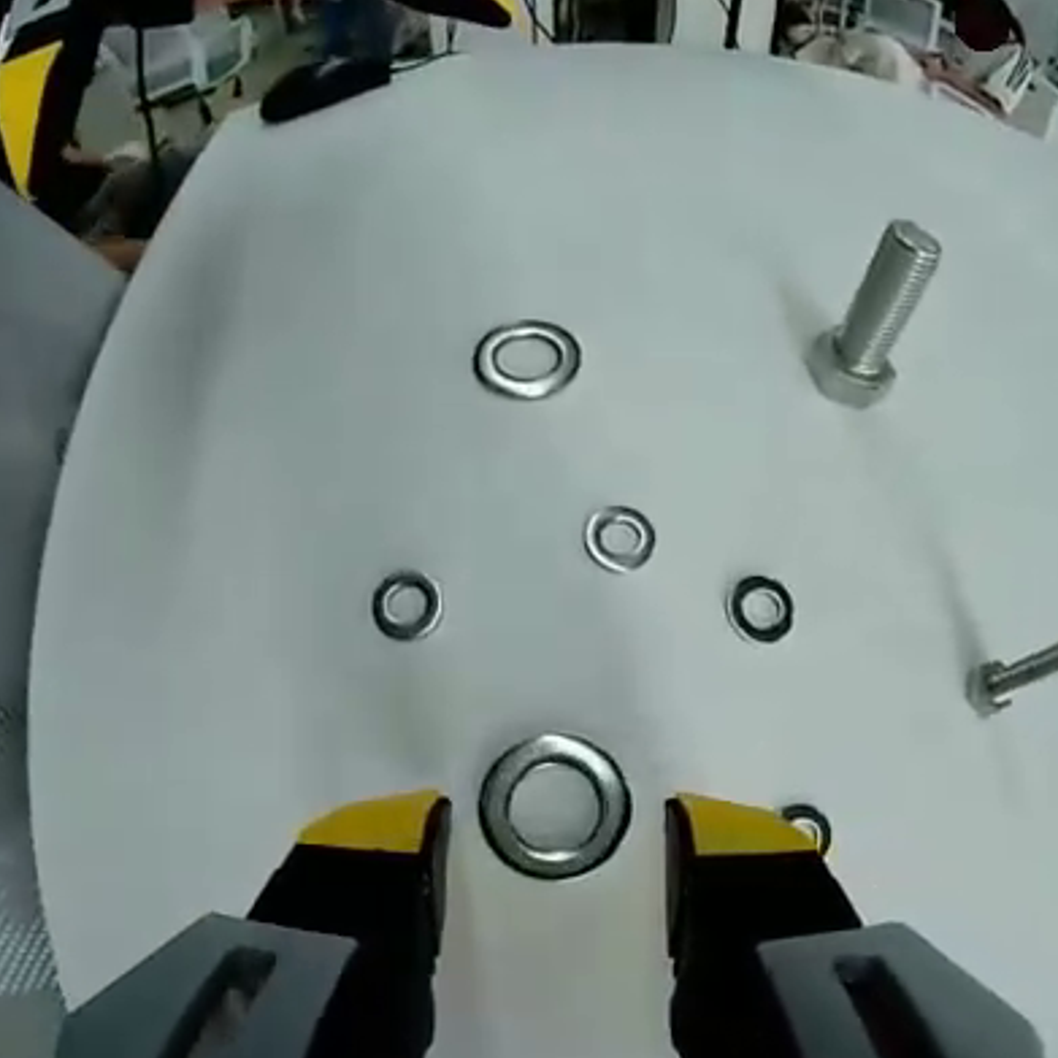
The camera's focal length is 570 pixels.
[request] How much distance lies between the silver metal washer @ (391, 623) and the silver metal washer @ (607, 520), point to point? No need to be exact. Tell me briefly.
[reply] approx 6 cm
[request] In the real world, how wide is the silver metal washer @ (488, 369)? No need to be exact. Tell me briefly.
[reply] Around 3 cm, I'd say.
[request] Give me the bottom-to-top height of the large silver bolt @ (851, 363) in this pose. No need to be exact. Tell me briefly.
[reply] It stands 6 cm high.
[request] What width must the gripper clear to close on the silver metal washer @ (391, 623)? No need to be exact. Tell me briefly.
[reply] Looks like 2 cm.
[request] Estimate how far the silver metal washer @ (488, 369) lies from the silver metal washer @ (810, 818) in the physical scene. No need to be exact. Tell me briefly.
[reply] 16 cm
